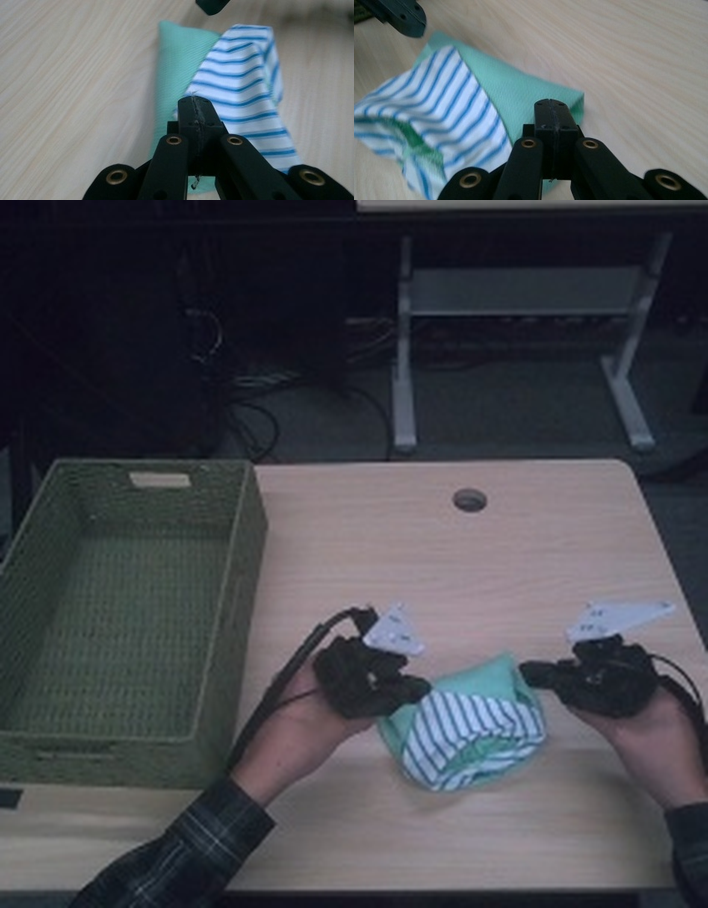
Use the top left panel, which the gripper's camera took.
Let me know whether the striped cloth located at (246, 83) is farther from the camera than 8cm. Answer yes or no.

Yes

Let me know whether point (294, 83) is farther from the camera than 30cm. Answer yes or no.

No

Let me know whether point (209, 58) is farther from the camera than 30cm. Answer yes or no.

No

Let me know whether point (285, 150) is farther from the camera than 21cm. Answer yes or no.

No

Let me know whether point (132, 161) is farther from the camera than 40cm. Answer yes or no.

No

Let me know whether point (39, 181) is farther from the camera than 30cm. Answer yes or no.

No

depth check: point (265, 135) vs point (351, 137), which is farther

Point (351, 137)

